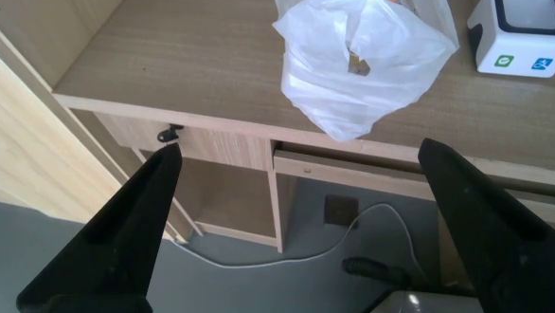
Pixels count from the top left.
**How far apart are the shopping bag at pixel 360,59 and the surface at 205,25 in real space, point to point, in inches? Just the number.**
12.2

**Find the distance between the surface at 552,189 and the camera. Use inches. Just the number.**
16.9

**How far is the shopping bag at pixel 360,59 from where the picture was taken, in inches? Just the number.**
11.5

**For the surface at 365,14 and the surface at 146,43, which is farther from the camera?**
surface at 146,43

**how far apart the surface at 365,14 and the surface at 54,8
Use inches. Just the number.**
16.8

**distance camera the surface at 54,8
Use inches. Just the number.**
16.7

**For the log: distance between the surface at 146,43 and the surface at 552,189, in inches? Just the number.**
24.4

